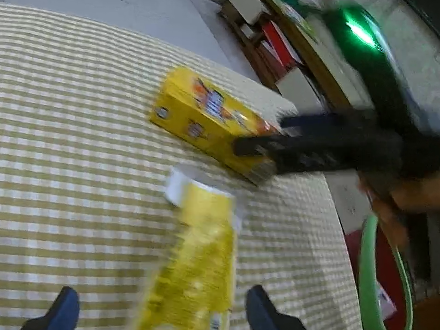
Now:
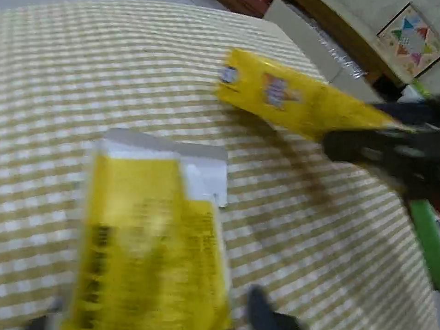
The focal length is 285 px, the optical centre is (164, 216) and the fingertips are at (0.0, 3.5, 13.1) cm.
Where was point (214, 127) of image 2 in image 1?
[230, 178]
